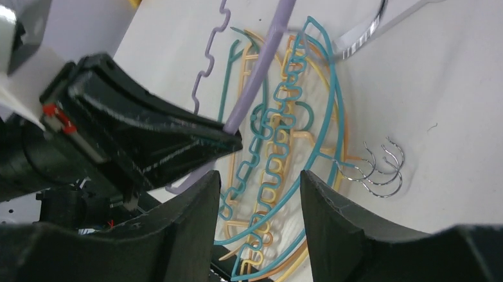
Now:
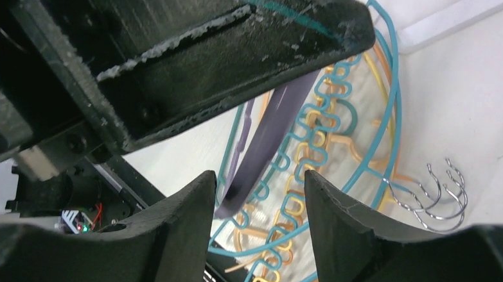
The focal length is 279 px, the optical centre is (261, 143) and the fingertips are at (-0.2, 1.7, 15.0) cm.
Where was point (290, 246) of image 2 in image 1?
[269, 229]
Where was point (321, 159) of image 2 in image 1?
[286, 152]
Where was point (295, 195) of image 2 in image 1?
[267, 185]
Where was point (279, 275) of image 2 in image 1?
[261, 255]
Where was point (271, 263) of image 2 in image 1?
[254, 245]
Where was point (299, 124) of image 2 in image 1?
[264, 127]
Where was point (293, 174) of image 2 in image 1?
[265, 168]
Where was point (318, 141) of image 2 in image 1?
[282, 138]
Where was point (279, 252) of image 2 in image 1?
[259, 234]
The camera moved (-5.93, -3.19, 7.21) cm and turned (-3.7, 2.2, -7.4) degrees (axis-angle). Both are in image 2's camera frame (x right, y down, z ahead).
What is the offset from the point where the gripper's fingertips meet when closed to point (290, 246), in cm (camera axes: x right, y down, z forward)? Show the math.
Same point in image 1: (269, 229)
Lens distortion: small
Corrected for the turn = (269, 229) rotated by (3.7, -2.2, 7.4) degrees = (248, 209)
Disparity in x = 248 − 290 = -42 px
Pixels from centre = 248 − 261 = -13 px
Depth = (focal length × move right − pixels from centre × move ahead) / disparity = (279 × (-5.93) − (-13) × 7.21) / (-42) = (-1654.47 − (-93.73)) / (-42) = -1560.74 / (-42) = 37.2 cm
Right of the camera = (x − centre x) × depth / focal length = (290 − 261) × 37.2 / 279 = 3.9 cm
Down from the camera = (y − centre y) × depth / focal length = (246 − 143) × 37.2 / 279 = 13.7 cm
From the fingertips = (right, down, depth) − fingertips = (3.9, 13.7, 37.2) − (-0.2, 1.7, 15.0) = (4.1, 12.0, 22.2) cm
Between the fingers? no
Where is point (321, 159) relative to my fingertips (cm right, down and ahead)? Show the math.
Same point in image 1: (286, 152)
Lens distortion: small
Corrected for the turn = (286, 152) rotated by (3.7, -2.2, 7.4) degrees = (275, 136)
Disparity in x = 275 − 321 = -46 px
Pixels from centre = 275 − 261 = 14 px
Depth = (focal length × move right − pixels from centre × move ahead) / disparity = (279 × (-5.93) − 14 × 7.21) / (-46) = (-1654.47 − 100.94) / (-46) = -1755.41 / (-46) = 38.2 cm
Right of the camera = (x − centre x) × depth / focal length = (321 − 261) × 38.2 / 279 = 8.2 cm
Down from the camera = (y − centre y) × depth / focal length = (159 − 143) × 38.2 / 279 = 2.2 cm
From the fingertips = (right, down, depth) − fingertips = (8.2, 2.2, 38.2) − (-0.2, 1.7, 15.0) = (8.4, 0.5, 23.2) cm
Between the fingers? no
